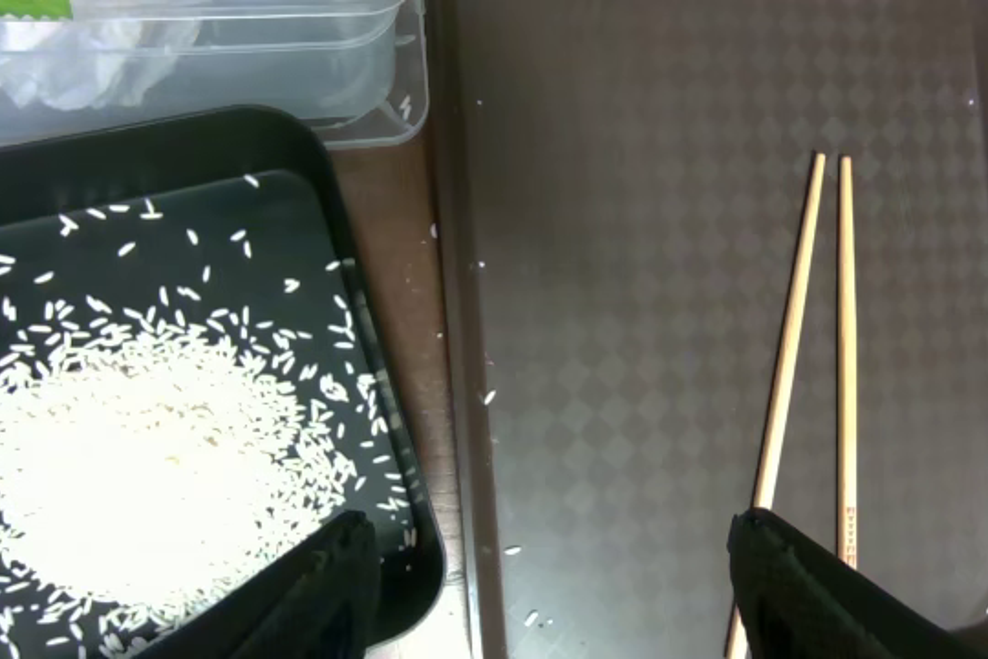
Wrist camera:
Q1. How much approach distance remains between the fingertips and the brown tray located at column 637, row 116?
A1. 0.213 m

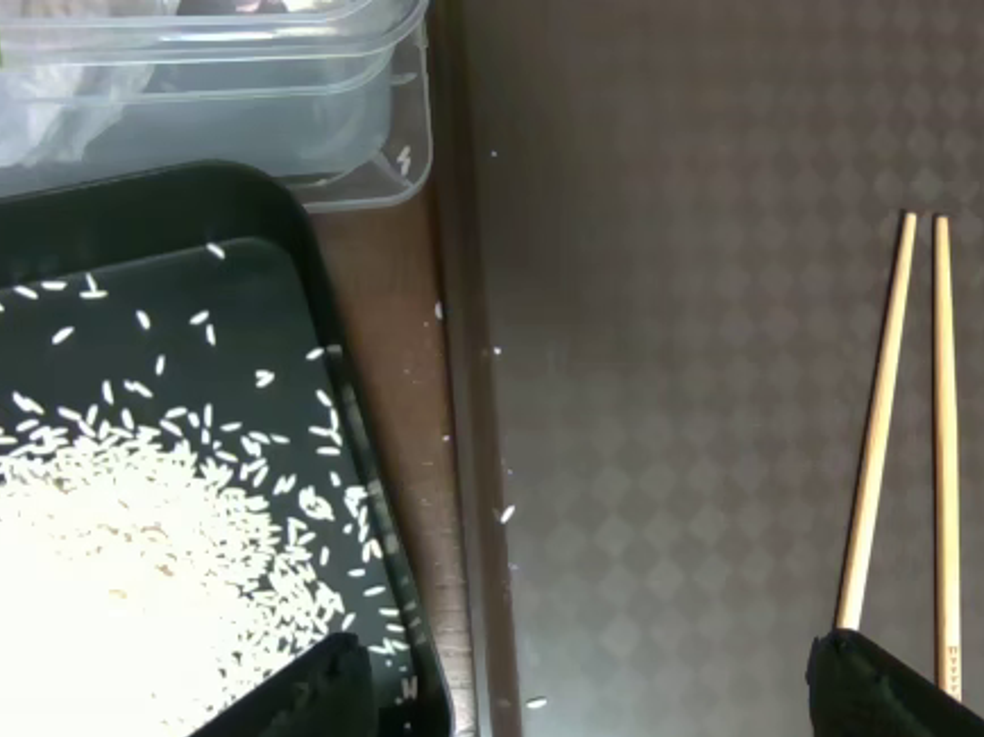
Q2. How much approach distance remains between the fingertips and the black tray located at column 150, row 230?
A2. 0.148 m

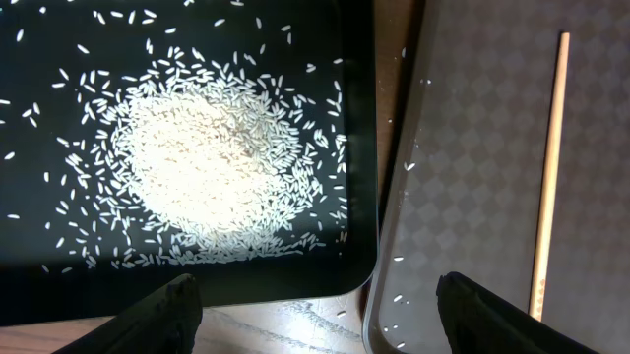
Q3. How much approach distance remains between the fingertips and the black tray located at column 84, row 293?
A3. 0.072 m

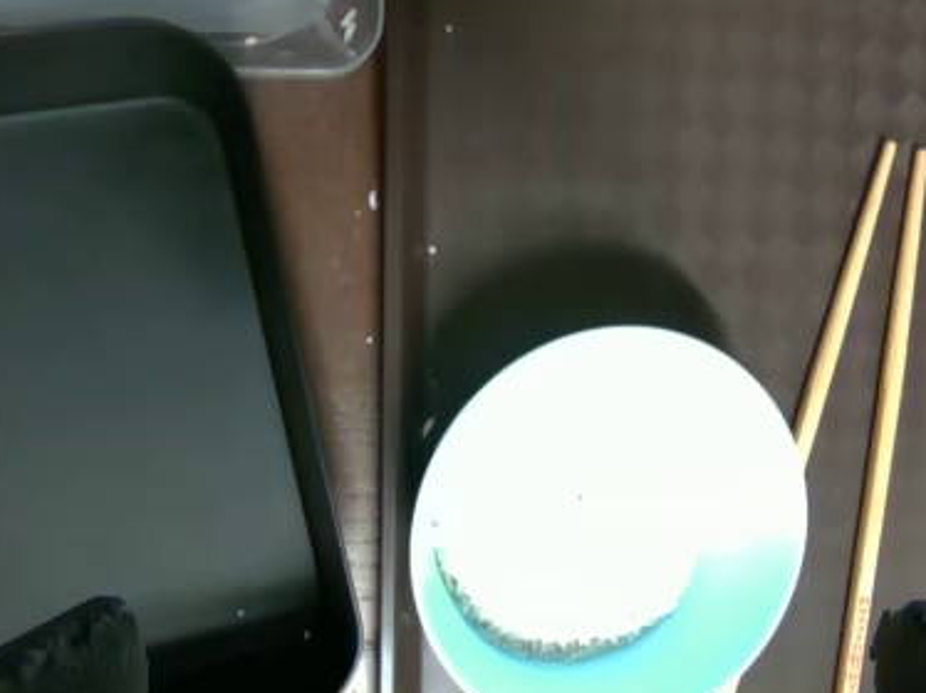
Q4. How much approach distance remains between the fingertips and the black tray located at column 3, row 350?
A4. 0.131 m

